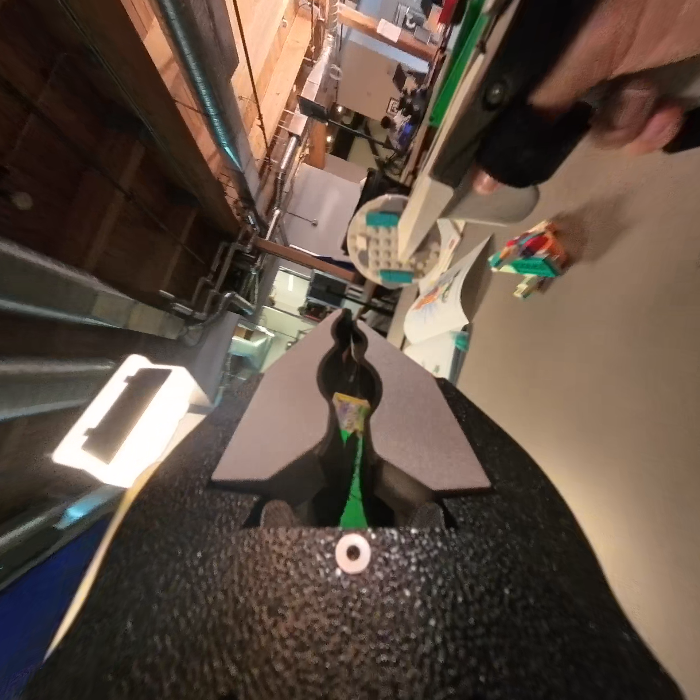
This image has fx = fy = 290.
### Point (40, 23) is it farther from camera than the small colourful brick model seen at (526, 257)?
Yep

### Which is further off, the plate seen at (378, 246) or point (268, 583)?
The plate seen at (378, 246)

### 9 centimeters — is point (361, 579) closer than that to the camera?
Yep

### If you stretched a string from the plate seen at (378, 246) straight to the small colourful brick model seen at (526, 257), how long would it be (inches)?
4 inches

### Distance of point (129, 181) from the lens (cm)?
283 centimeters

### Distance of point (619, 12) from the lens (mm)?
87 millimeters

